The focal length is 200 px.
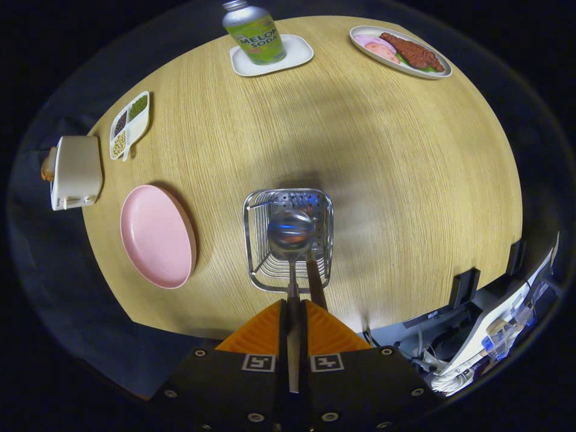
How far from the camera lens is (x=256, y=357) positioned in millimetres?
61

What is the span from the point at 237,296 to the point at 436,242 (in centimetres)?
34.4

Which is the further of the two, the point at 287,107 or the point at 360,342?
the point at 287,107

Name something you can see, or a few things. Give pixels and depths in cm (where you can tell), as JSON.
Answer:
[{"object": "soda bottle", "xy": [255, 33]}, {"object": "white appliance", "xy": [76, 172]}, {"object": "wire cutlery holder", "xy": [250, 240]}, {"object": "pink plate", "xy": [157, 237], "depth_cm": 30.8}, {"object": "metal spoon", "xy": [291, 231]}]

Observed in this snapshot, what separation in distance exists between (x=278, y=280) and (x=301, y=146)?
0.226 meters

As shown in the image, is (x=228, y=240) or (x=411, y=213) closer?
(x=411, y=213)

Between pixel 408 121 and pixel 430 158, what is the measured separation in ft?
0.224

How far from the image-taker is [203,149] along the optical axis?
0.271m

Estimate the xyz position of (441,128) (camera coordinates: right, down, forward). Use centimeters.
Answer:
(22.7, -15.6, 19.6)

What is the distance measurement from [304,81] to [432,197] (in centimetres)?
26.6

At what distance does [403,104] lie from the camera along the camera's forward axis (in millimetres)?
202

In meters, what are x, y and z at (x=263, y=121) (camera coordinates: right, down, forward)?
(-0.036, -0.154, 0.248)

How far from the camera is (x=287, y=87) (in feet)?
0.755

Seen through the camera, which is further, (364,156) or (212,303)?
(212,303)

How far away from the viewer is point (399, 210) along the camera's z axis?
0.238m

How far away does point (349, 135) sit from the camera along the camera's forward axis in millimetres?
230

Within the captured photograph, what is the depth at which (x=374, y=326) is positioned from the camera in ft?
0.940

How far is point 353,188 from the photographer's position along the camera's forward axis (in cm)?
24.4
